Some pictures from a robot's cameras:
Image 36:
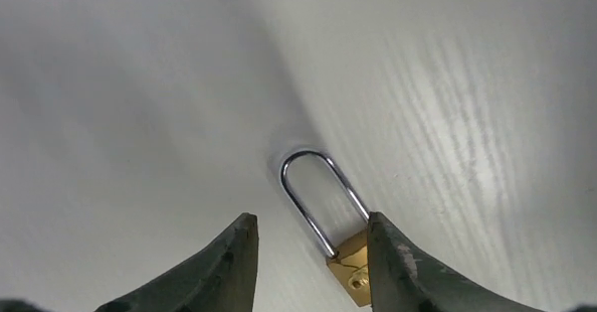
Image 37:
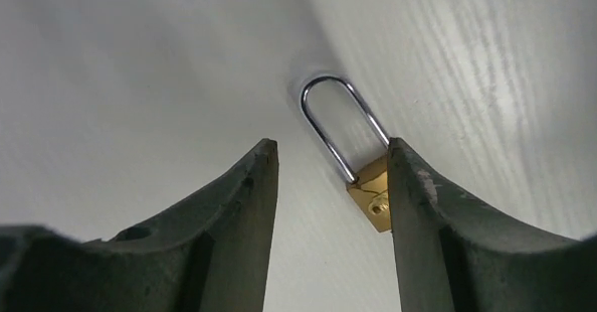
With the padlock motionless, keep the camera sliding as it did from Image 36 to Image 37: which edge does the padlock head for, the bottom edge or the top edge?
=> the top edge
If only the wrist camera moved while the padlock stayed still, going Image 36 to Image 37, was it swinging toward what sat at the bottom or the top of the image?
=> the bottom
